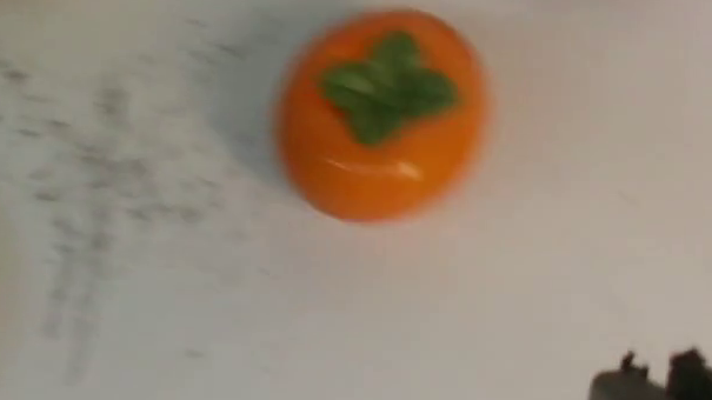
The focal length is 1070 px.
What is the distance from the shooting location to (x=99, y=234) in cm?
43.8

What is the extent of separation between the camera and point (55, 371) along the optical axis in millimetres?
412

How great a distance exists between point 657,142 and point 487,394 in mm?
131

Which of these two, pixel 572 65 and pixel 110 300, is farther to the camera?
pixel 572 65

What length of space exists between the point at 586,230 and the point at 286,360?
0.432 ft

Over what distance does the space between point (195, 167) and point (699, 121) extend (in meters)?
0.211

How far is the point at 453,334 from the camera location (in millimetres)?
423

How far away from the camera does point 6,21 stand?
1.581 feet

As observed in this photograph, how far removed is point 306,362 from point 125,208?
0.101 metres

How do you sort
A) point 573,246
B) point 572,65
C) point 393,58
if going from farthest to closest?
1. point 572,65
2. point 573,246
3. point 393,58

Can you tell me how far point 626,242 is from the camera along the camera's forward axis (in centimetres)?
44.0

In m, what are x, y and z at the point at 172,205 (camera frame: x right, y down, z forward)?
(-0.077, 0.002, 0.444)

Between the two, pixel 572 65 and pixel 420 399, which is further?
pixel 572 65

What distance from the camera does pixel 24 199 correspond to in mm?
444

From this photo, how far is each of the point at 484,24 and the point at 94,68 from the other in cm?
17.5

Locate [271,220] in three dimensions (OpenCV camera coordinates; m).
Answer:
(-0.035, 0.009, 0.442)

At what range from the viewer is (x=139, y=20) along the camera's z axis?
483 millimetres

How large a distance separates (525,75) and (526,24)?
27mm

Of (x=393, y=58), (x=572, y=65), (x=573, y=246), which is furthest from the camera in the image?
(x=572, y=65)

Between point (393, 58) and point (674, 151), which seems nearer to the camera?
point (393, 58)

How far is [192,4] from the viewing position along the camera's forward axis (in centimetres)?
48.7

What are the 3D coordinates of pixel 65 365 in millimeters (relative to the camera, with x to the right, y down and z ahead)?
(-115, 66, 414)

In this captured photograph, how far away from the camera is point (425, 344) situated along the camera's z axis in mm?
421
